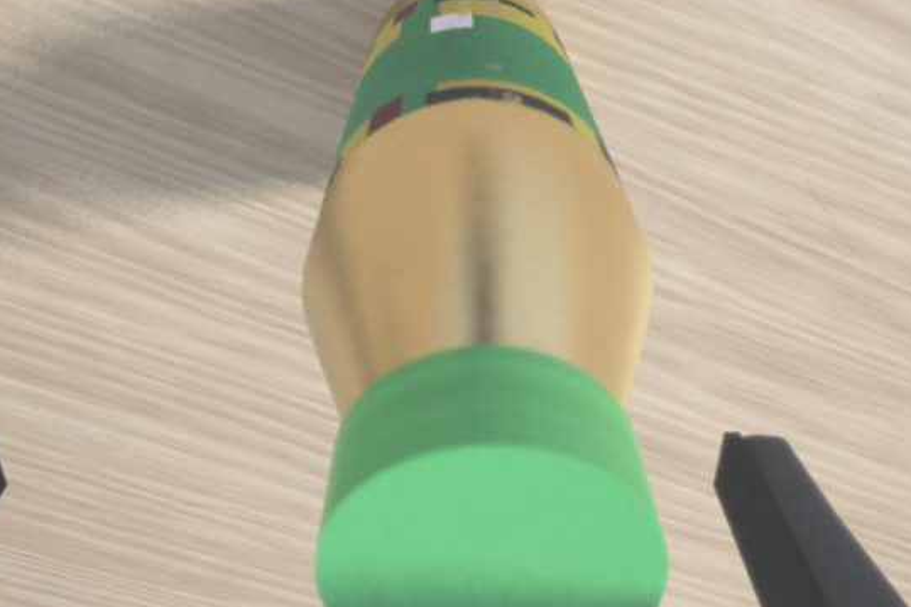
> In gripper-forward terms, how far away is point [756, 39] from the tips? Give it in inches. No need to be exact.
5 inches in the pointing direction.
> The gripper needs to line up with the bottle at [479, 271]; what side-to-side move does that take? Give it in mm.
13 millimetres to the right, approximately.
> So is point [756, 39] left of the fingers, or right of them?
Right, judging by the image.
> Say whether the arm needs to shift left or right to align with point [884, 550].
Point [884, 550]? right.
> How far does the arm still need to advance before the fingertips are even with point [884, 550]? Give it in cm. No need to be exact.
Roughly 12 centimetres ahead of the tips.
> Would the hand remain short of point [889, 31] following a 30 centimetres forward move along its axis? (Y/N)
N
